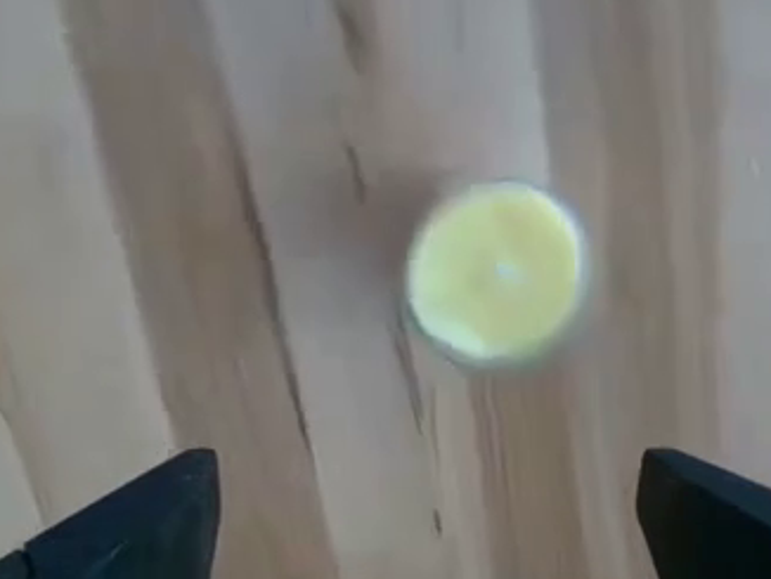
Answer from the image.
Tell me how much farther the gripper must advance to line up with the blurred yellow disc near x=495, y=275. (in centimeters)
~10.3 centimeters
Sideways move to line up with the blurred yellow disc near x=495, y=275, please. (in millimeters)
right: 22 millimeters
